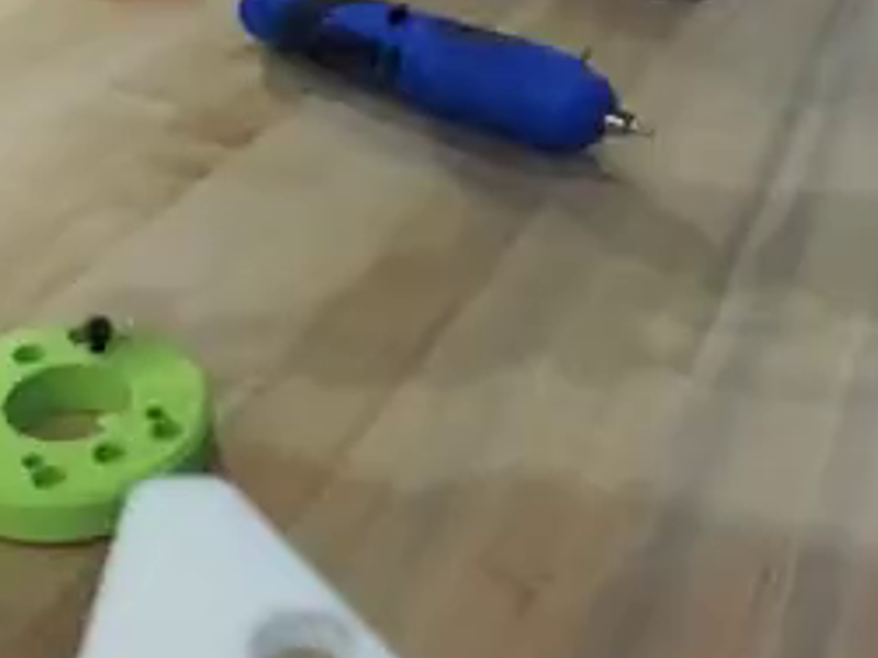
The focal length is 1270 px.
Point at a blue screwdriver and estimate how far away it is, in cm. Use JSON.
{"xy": [494, 82], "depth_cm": 58.4}
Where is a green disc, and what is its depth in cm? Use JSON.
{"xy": [68, 418], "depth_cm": 41.6}
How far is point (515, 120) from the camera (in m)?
0.585
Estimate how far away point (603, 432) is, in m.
0.441
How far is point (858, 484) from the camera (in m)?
0.431
